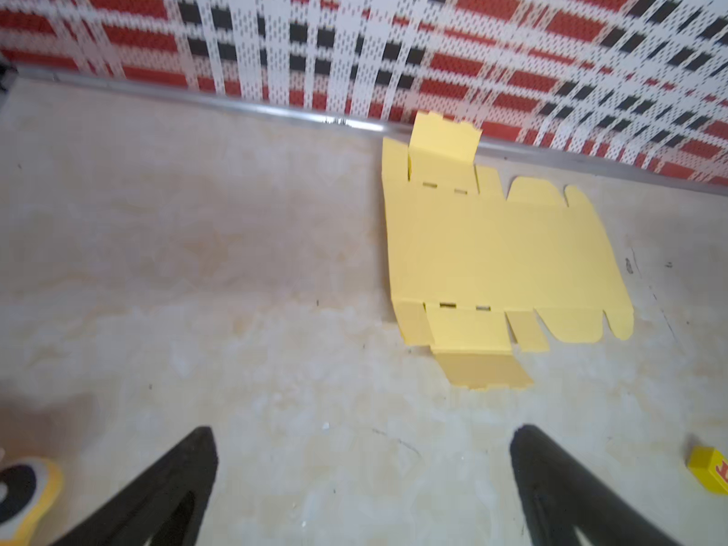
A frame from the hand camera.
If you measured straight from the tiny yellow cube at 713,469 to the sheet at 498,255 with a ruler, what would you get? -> 285 mm
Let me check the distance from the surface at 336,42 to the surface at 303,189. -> 167 mm
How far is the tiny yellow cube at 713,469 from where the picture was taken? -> 310 mm
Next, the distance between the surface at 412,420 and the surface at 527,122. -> 446 mm
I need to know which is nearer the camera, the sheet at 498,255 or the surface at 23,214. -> The surface at 23,214
